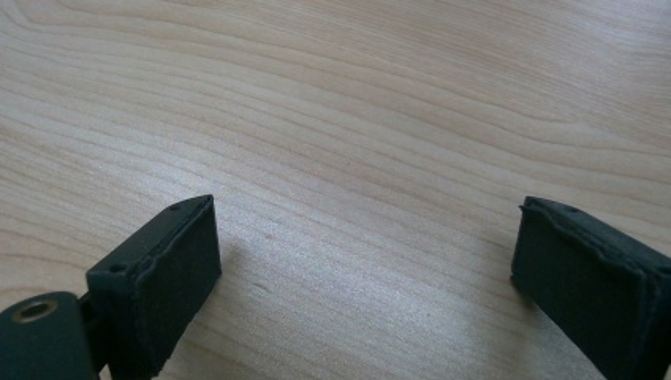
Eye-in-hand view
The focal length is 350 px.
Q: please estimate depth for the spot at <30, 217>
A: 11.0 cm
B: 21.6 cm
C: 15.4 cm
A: A
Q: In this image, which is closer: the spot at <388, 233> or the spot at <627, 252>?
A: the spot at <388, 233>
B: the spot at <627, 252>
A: B
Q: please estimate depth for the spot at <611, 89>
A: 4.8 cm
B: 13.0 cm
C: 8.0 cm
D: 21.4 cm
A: B
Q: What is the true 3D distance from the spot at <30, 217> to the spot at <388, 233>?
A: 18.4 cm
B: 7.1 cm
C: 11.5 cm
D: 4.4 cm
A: C
